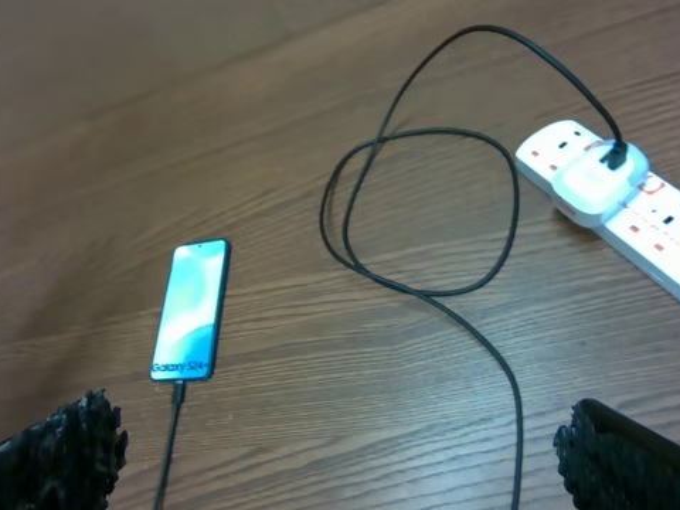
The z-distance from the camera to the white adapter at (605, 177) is 13.8 in.
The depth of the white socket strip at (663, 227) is 13.7 in.
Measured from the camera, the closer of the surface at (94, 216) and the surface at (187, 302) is the surface at (187, 302).
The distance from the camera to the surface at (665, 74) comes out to 16.9 in.
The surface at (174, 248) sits 22.1 in from the camera.
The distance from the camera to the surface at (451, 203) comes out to 17.9 in.
